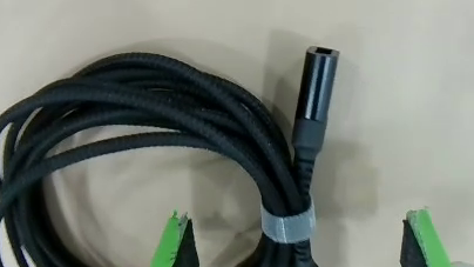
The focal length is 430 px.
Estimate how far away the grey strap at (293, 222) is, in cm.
14.9
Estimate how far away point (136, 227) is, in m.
0.156
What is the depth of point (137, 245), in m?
0.159
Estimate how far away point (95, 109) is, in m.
0.128
